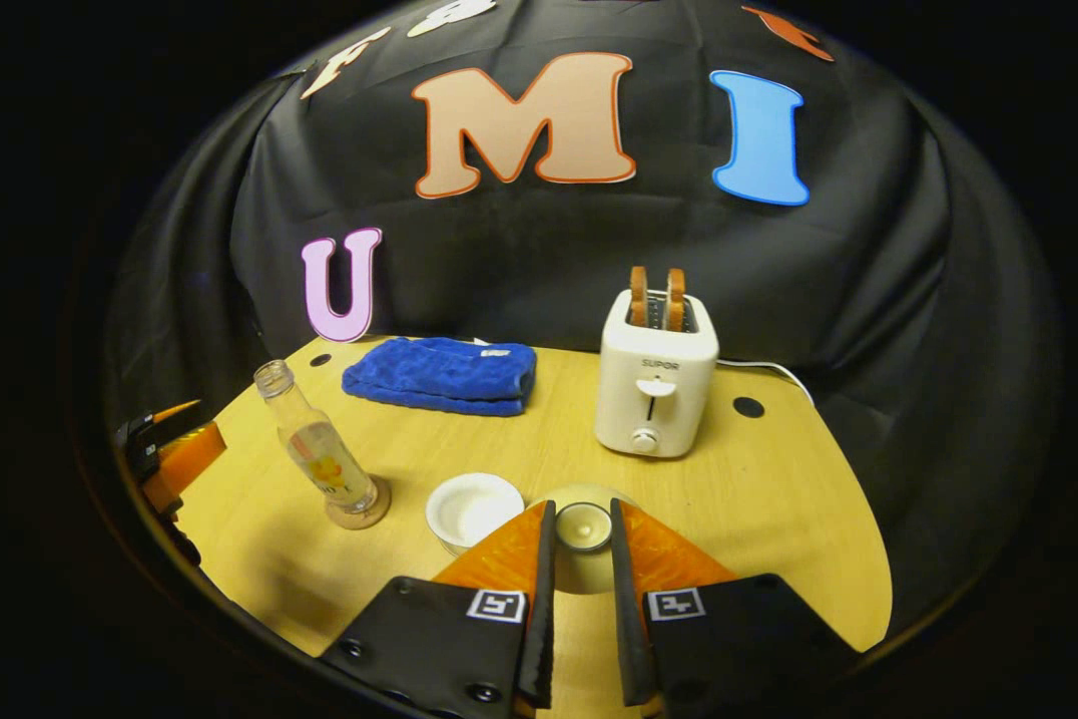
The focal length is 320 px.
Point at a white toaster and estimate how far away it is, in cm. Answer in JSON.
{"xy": [653, 359], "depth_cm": 30.5}
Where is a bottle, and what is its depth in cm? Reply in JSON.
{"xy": [356, 492], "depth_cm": 24.9}
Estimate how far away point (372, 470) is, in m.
0.332
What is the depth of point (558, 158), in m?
0.407
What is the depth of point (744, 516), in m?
0.292
